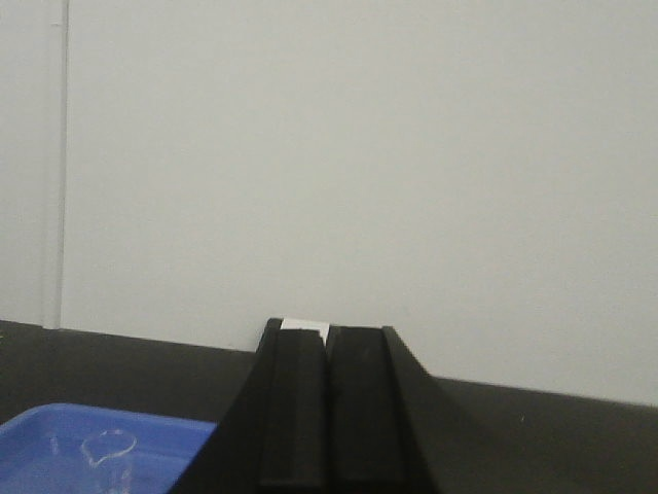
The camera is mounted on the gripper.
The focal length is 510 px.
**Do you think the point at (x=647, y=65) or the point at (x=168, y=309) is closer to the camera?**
Should be the point at (x=647, y=65).

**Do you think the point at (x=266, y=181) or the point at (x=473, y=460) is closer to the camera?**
Should be the point at (x=473, y=460).

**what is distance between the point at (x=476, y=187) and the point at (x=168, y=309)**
0.604 m or so.

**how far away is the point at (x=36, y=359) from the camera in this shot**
That's 0.831 m.

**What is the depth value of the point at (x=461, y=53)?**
The camera is 0.856 m from the point at (x=461, y=53).

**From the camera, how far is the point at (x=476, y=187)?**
It's 0.868 m away.

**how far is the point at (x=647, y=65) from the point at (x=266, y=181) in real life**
Estimated: 0.651 m.

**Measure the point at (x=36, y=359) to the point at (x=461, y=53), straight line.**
About 0.858 m, straight-line.

